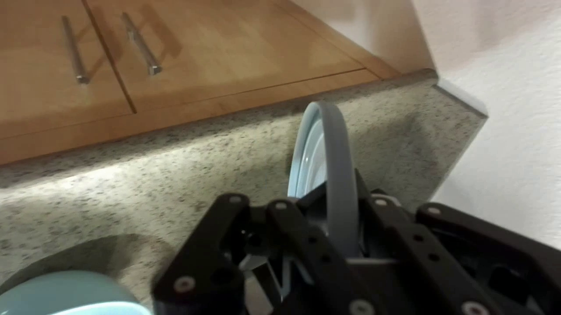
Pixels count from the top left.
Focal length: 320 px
* **farther item, the point at [270, 23] vs the point at [234, 198]:** point at [270, 23]
* **farther of the point at [547, 51] and the point at [542, 256]:** point at [547, 51]
* **measured depth of the point at [490, 46] (mm):** 459
* **farther object (the point at [0, 56] | the point at [83, 300]):** point at [0, 56]
* **measured distance the point at [547, 51] to the point at [490, 46] (mm):** 70
